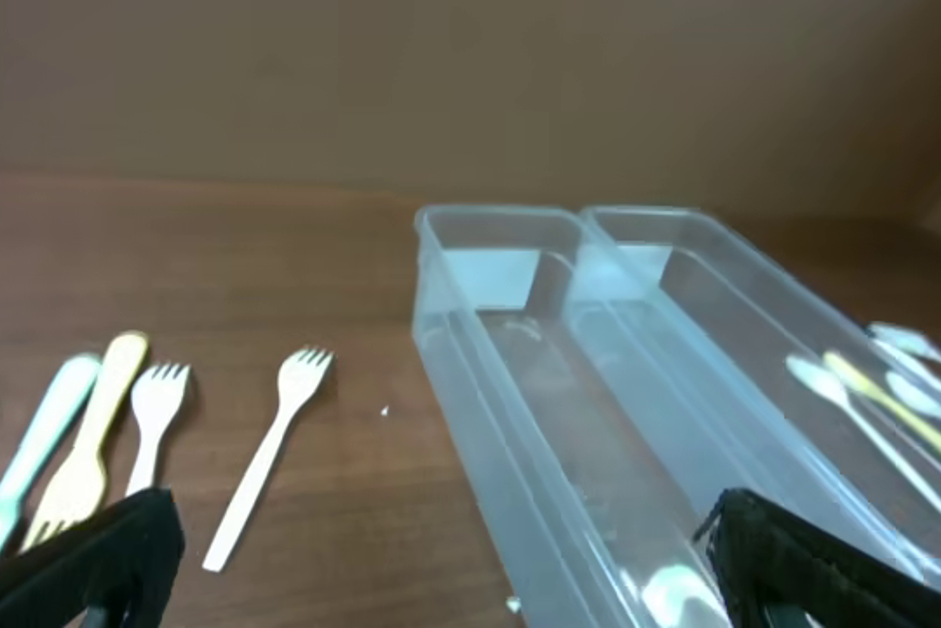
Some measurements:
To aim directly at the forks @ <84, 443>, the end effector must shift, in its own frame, down.
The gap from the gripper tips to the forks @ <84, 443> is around 0.283 m.
